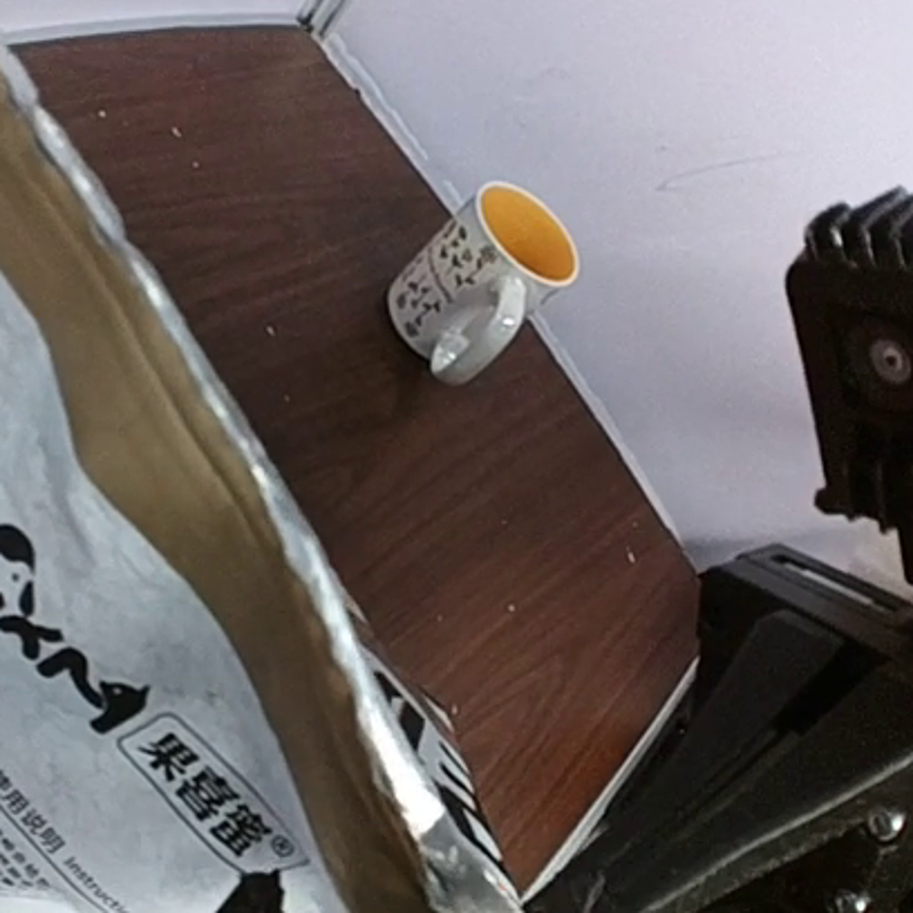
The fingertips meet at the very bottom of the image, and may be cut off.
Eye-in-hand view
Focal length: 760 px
**Quick sanity check: is the white mug closer than 50 centimeters to the end effector tips? Answer yes or no.**
Yes.

